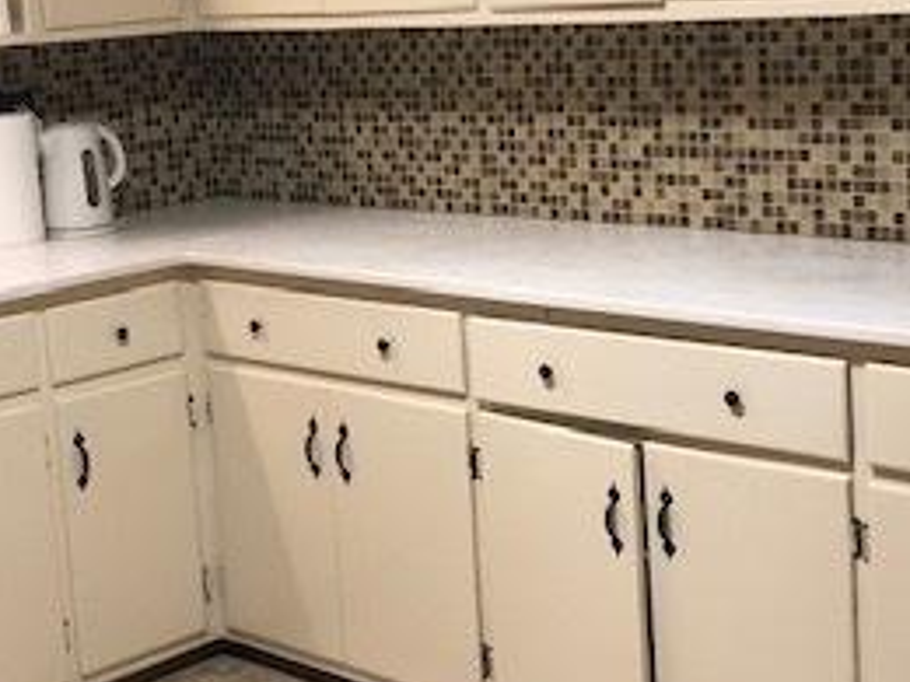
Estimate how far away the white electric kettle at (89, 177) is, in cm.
406.2
